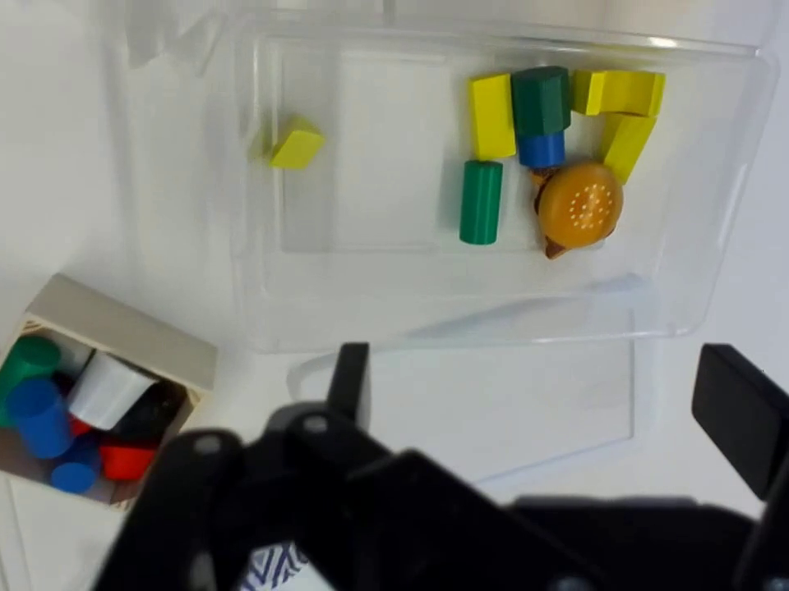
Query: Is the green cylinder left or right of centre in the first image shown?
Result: left
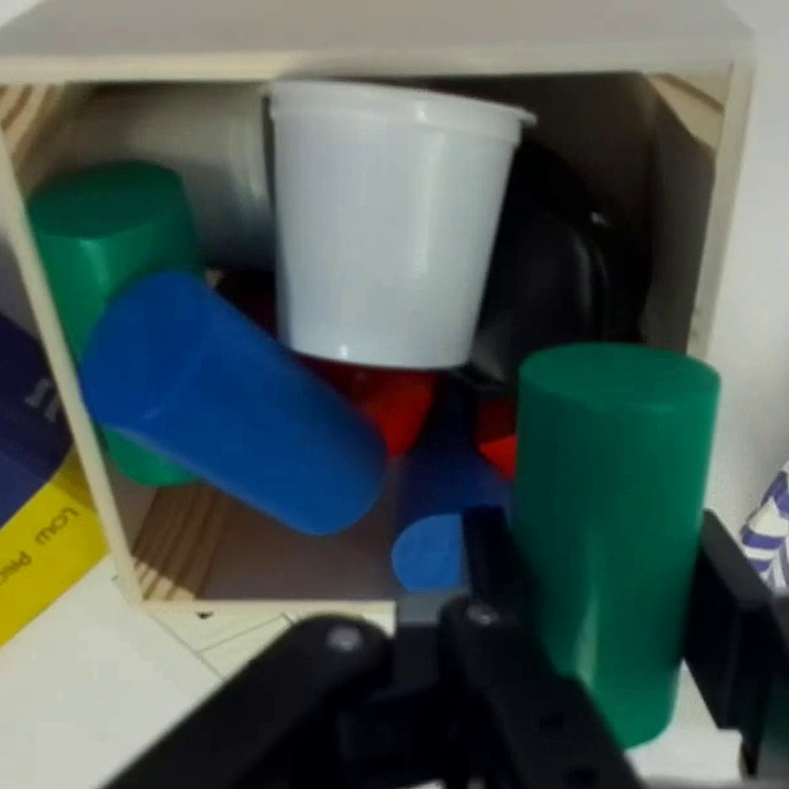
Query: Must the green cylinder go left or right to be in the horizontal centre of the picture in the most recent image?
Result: left
